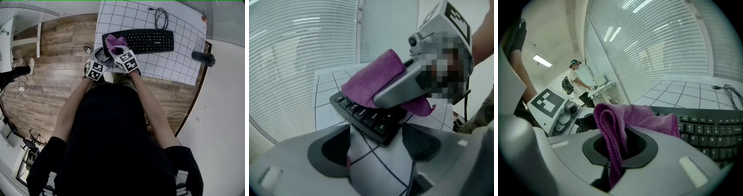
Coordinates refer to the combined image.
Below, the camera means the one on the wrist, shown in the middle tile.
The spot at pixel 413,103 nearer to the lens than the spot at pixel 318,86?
yes
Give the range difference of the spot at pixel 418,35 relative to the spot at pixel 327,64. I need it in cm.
-33.1 centimeters
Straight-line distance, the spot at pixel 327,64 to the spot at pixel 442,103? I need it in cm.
64.3 centimeters
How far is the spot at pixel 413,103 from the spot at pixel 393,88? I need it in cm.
5.6 centimeters
